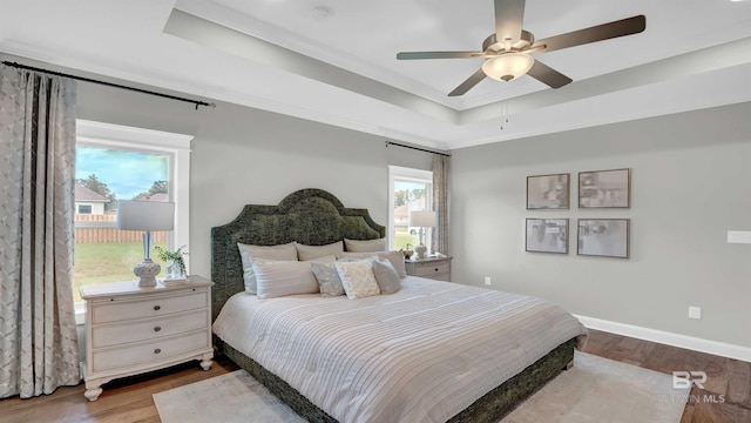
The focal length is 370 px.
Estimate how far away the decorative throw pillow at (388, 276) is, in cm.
337.5
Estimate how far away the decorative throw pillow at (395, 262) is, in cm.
404.7
